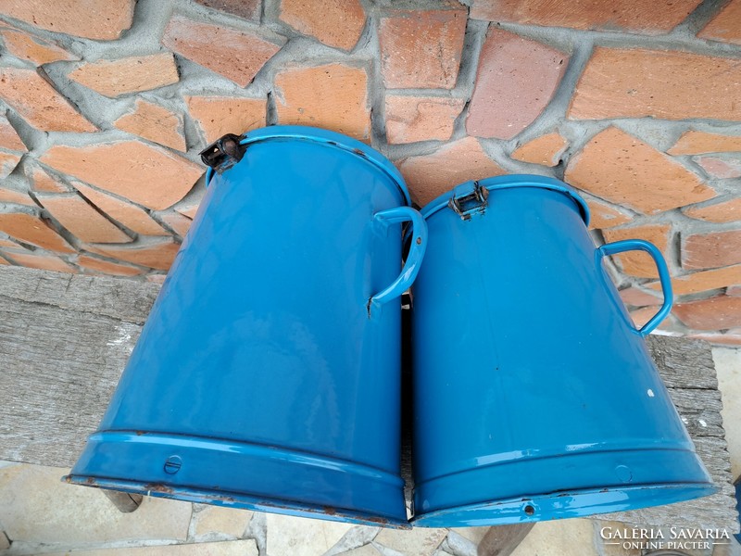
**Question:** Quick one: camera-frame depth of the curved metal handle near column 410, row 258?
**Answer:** Close to 58.2 cm.

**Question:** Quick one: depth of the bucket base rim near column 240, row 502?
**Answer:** Close to 45.4 cm.

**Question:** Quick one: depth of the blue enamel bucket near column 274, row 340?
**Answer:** Close to 52.6 cm.

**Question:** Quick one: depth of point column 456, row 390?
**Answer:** Close to 57.3 cm.

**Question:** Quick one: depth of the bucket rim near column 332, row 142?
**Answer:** Close to 66.8 cm.

